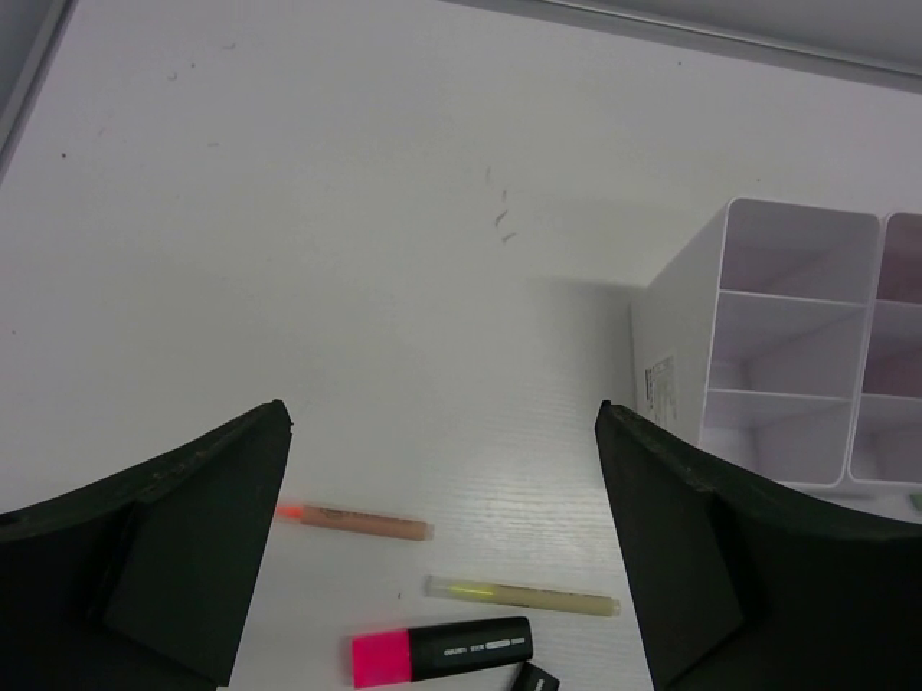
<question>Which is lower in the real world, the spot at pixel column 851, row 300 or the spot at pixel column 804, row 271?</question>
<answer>Of the spot at pixel column 851, row 300 and the spot at pixel column 804, row 271, the spot at pixel column 804, row 271 is lower.</answer>
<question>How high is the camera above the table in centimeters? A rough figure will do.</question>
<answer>The camera is 37 centimetres above the table.</answer>
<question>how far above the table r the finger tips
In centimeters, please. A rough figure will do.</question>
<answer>The fingertips are 22 centimetres off the table.</answer>
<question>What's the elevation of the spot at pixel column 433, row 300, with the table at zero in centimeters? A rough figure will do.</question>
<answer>The spot at pixel column 433, row 300 is 0 centimetres above the table.</answer>
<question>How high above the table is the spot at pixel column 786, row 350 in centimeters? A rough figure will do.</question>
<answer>Relative to the table, the height of the spot at pixel column 786, row 350 is 5 centimetres.</answer>
